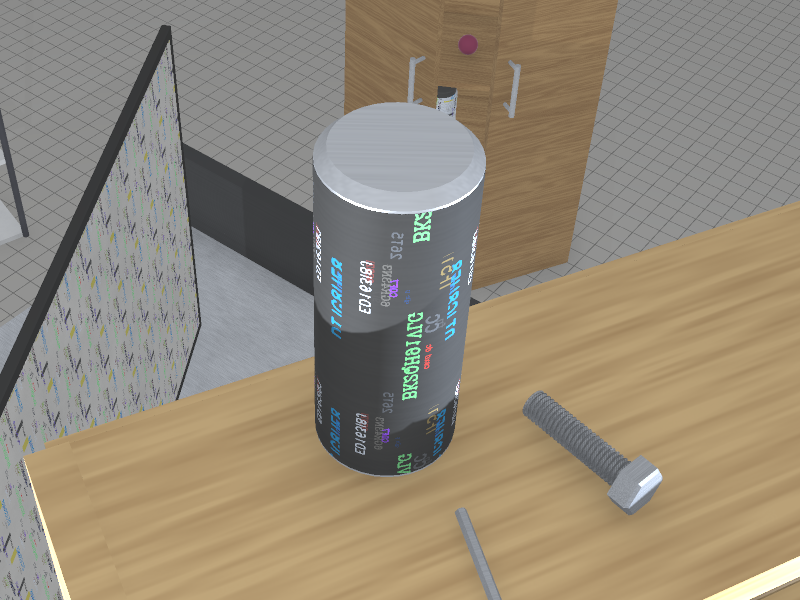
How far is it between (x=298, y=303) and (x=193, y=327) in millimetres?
261

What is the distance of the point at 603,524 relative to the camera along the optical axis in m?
0.427

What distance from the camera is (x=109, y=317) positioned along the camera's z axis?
0.916m

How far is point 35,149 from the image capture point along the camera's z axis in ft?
9.763

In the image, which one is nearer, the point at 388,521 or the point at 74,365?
the point at 388,521

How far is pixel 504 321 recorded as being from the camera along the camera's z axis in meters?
0.499

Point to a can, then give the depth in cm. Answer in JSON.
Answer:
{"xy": [392, 282], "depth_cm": 36.5}

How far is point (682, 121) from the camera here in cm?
318.5

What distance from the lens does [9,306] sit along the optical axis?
8.465 feet

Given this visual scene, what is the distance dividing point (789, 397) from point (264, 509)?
0.213m

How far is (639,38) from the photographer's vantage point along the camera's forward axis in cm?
347.4

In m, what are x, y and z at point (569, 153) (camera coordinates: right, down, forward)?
(0.358, -0.309, 2.512)

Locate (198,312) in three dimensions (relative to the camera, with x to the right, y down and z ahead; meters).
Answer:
(-0.210, 0.013, 1.244)

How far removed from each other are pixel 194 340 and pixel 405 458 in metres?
0.839

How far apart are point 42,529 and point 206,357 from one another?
596 millimetres

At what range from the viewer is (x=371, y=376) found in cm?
39.6

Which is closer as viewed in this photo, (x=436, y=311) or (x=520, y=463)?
(x=436, y=311)

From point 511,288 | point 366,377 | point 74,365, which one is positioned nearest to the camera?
point 366,377
